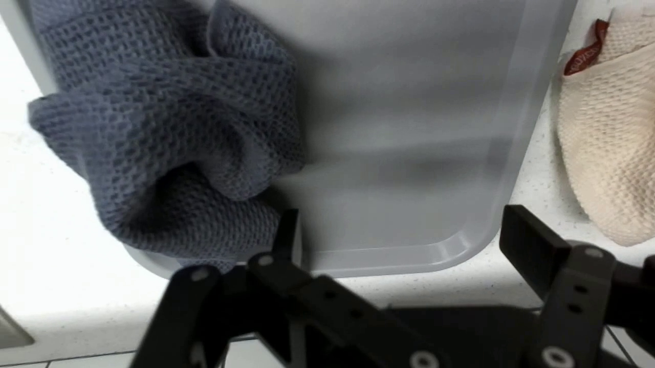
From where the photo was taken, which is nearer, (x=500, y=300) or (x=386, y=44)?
(x=386, y=44)

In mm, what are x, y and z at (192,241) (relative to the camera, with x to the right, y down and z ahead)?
(-75, 31, 205)

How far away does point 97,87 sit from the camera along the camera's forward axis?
160 millimetres

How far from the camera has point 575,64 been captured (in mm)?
228

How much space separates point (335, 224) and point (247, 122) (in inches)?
5.67

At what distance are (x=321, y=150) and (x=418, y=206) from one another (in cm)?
9.4

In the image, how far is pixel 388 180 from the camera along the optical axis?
282mm

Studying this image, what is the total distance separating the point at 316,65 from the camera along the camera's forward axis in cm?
22.7

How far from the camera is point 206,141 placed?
0.577 feet

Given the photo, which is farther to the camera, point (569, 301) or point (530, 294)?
point (530, 294)

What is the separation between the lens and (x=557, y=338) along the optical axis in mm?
75

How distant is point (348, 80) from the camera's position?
0.233 meters

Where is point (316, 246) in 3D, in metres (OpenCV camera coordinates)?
(-0.011, 0.053, 0.323)

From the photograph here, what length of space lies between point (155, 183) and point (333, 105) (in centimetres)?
11.9

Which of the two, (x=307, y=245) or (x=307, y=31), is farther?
(x=307, y=245)

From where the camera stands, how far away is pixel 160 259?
0.980ft

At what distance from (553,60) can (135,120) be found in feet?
0.766

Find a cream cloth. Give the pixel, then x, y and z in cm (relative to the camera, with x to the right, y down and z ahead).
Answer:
[614,143], at (20.2, -2.9, 26.7)
